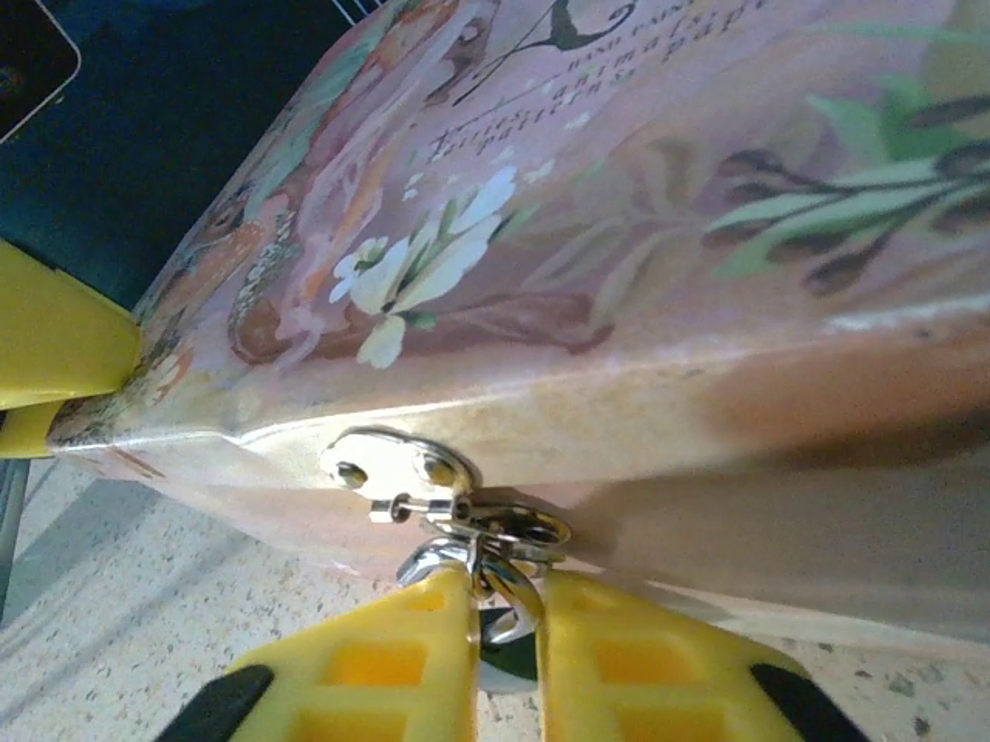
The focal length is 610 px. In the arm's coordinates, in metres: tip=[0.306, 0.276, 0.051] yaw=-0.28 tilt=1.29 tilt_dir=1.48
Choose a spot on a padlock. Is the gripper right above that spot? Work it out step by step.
Padlock: at (495, 540)
Spot straight below the gripper: (506, 601)
Gap right in the picture: about 0.008 m
Gap up in the picture: about 0.001 m
Picture right, in the arm's axes = (cos(yaw), sin(yaw)) = (cos(-0.28), sin(-0.28)) = (0.961, -0.276)
Picture up, in the arm's axes = (-sin(yaw), cos(yaw)) = (0.276, 0.961)
Move = gap right * picture right + gap up * picture up = 0.008 * (0.961, -0.276) + 0.001 * (0.276, 0.961) = (0.008, -0.001) m
Target = tip + move = (0.306, 0.276) + (0.008, -0.001) = (0.314, 0.275) m
Distance to move = sqrt(0.008^2 + (-0.001)^2) = 0.008 m
Lined up (within 0.02 m)? 0.008 < 0.02, so yes
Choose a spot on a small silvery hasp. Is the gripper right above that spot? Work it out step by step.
Small silvery hasp: at (387, 461)
Spot straight below the gripper: (506, 601)
Gap right in the picture: about 0.007 m (measured parallel to the ground, though from here the point appears left of the landing spot)
Gap up in the picture: about 0.002 m
Picture right, in the arm's axes = (cos(yaw), sin(yaw)) = (cos(-0.28), sin(-0.28)) = (0.961, -0.276)
Picture up, in the arm's axes = (-sin(yaw), cos(yaw)) = (0.276, 0.961)
Move = gap right * picture right + gap up * picture up = 0.007 * (0.961, -0.276) + 0.002 * (0.276, 0.961) = (0.007, 0.000) m
Target = tip + move = (0.306, 0.276) + (0.007, 0.000) = (0.313, 0.276) m
Distance to move = sqrt(0.007^2 + 0.000^2) = 0.007 m
Lined up (within 0.02 m)? 0.007 < 0.02, so yes
